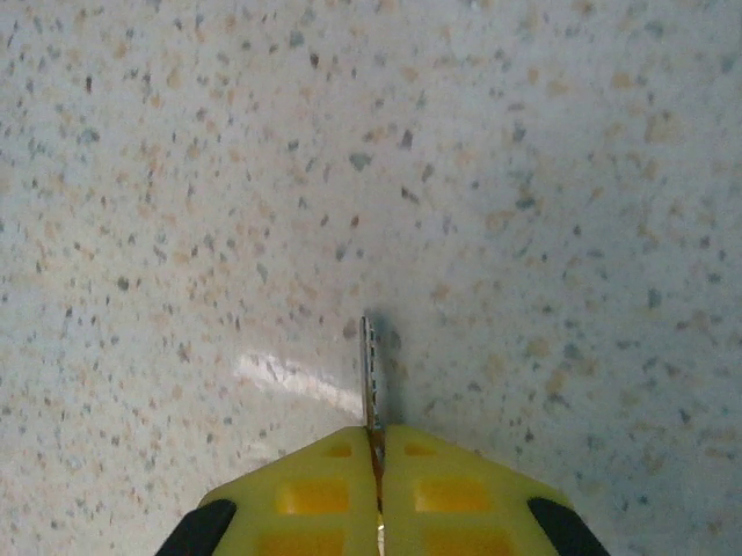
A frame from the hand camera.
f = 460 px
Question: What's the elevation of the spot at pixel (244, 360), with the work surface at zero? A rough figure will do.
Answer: Roughly 0.00 meters

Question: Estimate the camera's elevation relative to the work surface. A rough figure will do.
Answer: Roughly 0.08 meters

